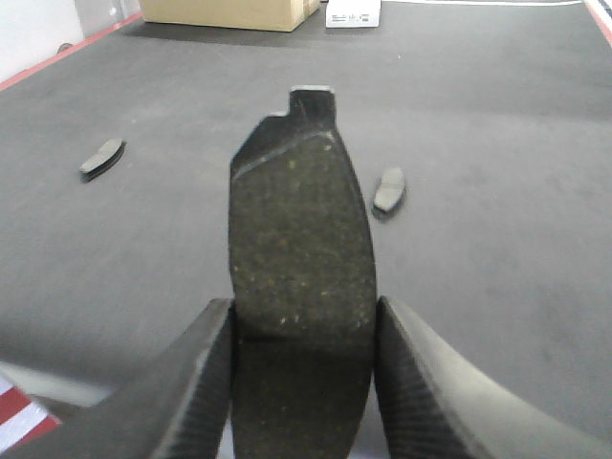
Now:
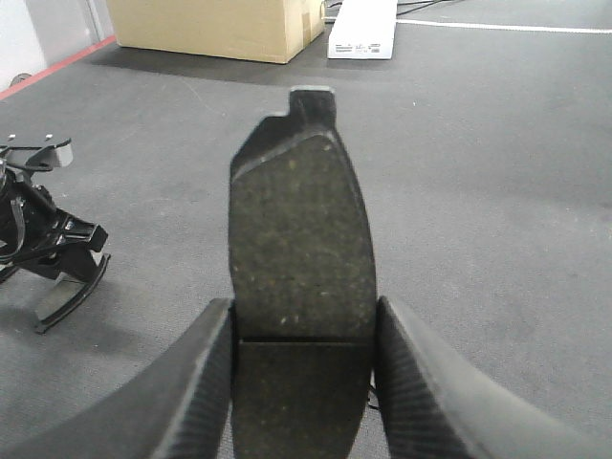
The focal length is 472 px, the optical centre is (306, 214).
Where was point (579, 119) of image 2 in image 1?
[526, 63]
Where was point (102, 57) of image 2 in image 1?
[132, 30]
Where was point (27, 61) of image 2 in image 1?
[68, 33]
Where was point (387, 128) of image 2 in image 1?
[379, 73]
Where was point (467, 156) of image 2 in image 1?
[441, 89]
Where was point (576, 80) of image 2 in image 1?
[525, 39]
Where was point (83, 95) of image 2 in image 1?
[124, 57]
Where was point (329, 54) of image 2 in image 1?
[326, 24]
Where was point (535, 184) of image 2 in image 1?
[491, 103]
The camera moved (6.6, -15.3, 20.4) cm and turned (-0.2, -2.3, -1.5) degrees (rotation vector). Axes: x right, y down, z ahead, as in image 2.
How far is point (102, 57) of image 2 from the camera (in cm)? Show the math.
In image 1: (132, 30)
Lens distortion: small
Without the rotation = (132, 30) rotated by (0.2, 2.3, 1.5) degrees = (158, 26)
Disparity in x = 158 - 102 = 56 px
Pixels from centre = 158 - 306 = -148 px
Depth = (focal length * move right - pixels from centre * move ahead) / disparity = (472 * 6.6 - (-148) * 20.4) / 56 = (3115.2 - (-3019.2)) / 56 = 6134.4 / 56 = 109.5 cm
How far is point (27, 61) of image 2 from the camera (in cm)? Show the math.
In image 1: (68, 33)
Lens distortion: small
Without the rotation = (68, 33) rotated by (0.2, 2.3, 1.5) degrees = (96, 29)
Disparity in x = 96 - 27 = 69 px
Pixels from centre = 96 - 306 = -210 px
Depth = (focal length * move right - pixels from centre * move ahead) / disparity = (472 * 6.6 - (-210) * 20.4) / 69 = (3115.2 - (-4284)) / 69 = 7399.2 / 69 = 107.2 cm
